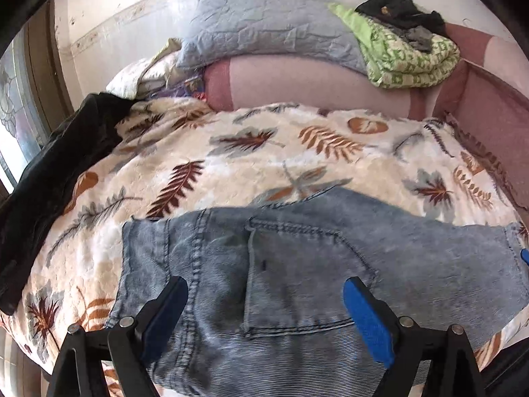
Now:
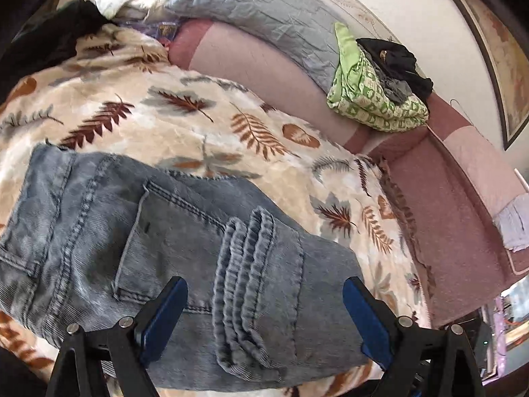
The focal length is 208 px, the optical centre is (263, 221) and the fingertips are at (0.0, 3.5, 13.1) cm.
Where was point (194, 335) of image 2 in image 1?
[332, 351]
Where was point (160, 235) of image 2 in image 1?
[278, 268]
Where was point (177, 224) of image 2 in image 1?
[291, 251]
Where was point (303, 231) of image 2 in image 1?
[411, 216]
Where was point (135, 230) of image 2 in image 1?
[253, 271]
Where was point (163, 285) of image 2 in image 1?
[292, 313]
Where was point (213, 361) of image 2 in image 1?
[354, 372]
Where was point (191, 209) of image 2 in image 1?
[301, 230]
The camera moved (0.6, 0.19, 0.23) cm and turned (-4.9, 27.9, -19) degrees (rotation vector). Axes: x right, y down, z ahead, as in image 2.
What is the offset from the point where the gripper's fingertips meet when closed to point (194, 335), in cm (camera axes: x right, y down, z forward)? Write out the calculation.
In image 1: (332, 351)
Lens distortion: too large to triangulate
Depth by eye ≈ 13.8 cm
Right of the camera ≈ -5.4 cm
Down from the camera ≈ 8.8 cm
From the fingertips = (right, down, depth) − fingertips = (-5.4, 8.8, 13.8) − (0.0, 3.5, 13.1) = (-5.4, 5.3, 0.7) cm
Between the fingers? no
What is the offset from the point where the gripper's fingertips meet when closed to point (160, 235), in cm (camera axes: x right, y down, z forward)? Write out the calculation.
In image 1: (278, 268)
Lens distortion: small
Without the rotation = (278, 268) rotated by (4.9, -27.9, 19) degrees = (159, 238)
Shift in y = 238 − 235 = 3 px, too small to triangulate
Depth by eye ≈ 15.8 cm
Right of the camera ≈ -8.6 cm
Down from the camera ≈ 1.1 cm
From the fingertips = (right, down, depth) − fingertips = (-8.6, 1.1, 15.8) − (0.0, 3.5, 13.1) = (-8.6, -2.4, 2.7) cm
Between the fingers? no
